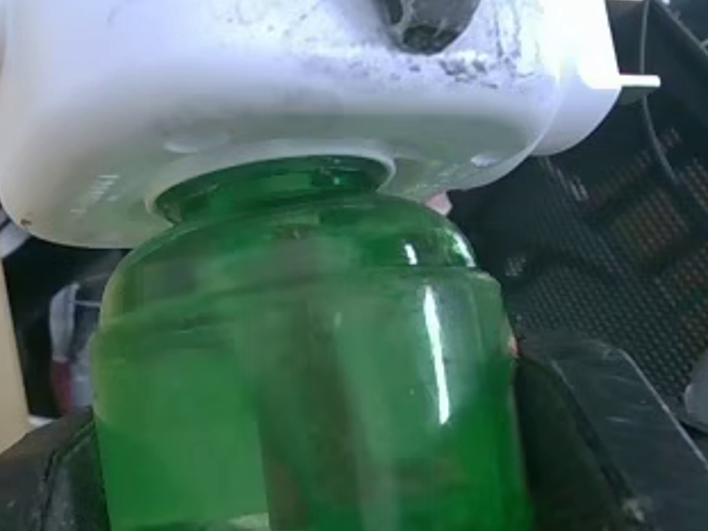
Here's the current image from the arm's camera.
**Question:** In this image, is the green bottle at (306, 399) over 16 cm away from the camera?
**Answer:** No.

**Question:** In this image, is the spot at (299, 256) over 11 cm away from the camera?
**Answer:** No.

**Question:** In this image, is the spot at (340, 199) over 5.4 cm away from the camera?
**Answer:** Yes.

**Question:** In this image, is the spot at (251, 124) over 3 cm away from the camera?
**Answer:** Yes.

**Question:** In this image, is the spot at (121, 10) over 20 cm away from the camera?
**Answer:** No.

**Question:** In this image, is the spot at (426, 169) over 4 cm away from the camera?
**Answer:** Yes.

